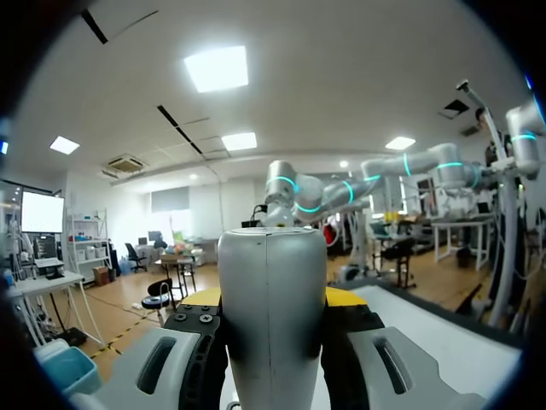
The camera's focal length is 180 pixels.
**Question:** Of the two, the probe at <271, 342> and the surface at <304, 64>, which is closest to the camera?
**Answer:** probe at <271, 342>

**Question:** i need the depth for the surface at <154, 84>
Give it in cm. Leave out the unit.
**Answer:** 123

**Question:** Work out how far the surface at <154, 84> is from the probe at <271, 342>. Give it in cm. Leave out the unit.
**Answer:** 225

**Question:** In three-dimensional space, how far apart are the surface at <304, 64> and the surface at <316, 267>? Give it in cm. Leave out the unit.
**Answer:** 209

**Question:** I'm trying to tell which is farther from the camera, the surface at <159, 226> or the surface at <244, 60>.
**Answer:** surface at <159, 226>

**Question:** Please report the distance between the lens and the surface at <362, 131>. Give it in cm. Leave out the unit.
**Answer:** 304

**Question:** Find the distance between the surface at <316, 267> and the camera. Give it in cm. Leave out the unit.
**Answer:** 7

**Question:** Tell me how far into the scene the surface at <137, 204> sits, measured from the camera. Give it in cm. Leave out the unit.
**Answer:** 420

